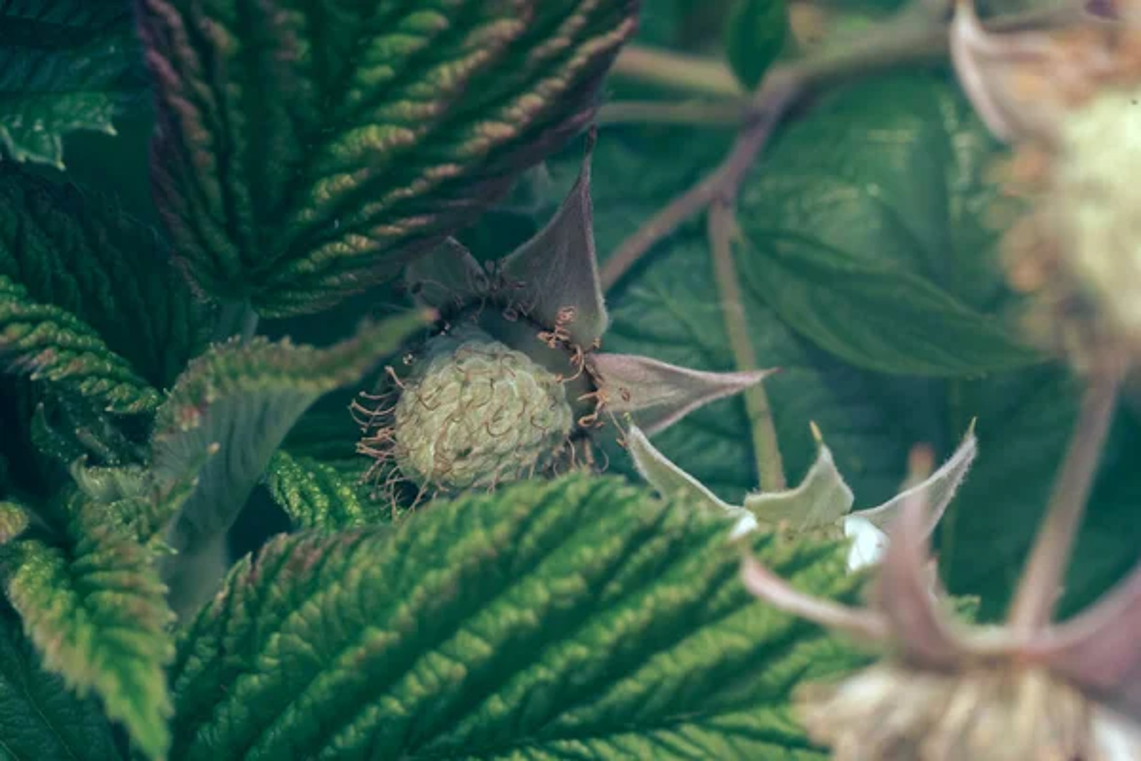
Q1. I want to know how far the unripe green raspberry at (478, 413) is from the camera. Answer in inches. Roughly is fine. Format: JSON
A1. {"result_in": 5}

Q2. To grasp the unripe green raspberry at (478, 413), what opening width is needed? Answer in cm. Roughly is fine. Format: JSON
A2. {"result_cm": 1}

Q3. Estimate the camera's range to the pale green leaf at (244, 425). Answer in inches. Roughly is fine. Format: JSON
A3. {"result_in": 5}

